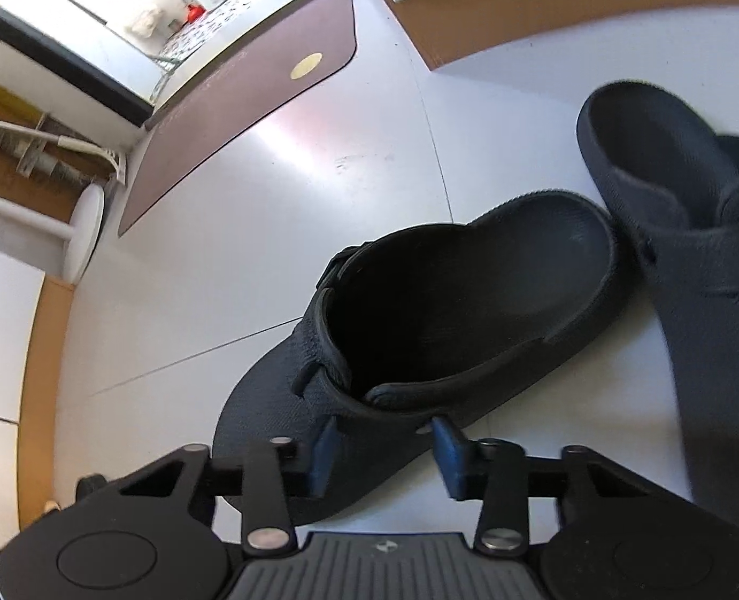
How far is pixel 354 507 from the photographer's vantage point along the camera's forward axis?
22.5 cm

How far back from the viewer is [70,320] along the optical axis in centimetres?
68.8

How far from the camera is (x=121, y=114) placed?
802 millimetres

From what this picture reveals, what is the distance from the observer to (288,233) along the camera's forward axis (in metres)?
0.344

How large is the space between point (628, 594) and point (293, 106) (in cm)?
49.5

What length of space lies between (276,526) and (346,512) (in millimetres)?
191

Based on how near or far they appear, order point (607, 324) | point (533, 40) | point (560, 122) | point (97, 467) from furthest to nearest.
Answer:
point (97, 467) → point (533, 40) → point (560, 122) → point (607, 324)

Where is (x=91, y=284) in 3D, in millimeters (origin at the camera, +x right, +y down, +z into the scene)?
(-556, -42, 650)

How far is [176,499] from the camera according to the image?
0.213ft

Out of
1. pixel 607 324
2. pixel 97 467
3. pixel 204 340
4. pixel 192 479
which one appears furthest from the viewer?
pixel 97 467

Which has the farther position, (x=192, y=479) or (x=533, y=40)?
(x=533, y=40)

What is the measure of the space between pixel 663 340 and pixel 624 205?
0.075 m

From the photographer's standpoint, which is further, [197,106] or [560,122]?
[197,106]

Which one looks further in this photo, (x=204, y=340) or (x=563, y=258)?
(x=204, y=340)

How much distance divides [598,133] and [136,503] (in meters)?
0.233

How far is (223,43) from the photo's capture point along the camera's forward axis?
0.688 m

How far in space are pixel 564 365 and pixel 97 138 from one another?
116.0 centimetres

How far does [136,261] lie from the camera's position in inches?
20.90

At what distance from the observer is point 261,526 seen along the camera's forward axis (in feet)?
0.198

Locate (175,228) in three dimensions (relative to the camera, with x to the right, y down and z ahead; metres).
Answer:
(-0.260, -0.099, 0.482)

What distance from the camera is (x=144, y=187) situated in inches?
25.04

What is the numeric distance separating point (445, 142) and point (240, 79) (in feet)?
1.520

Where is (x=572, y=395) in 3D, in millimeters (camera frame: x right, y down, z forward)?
(107, 49, 184)
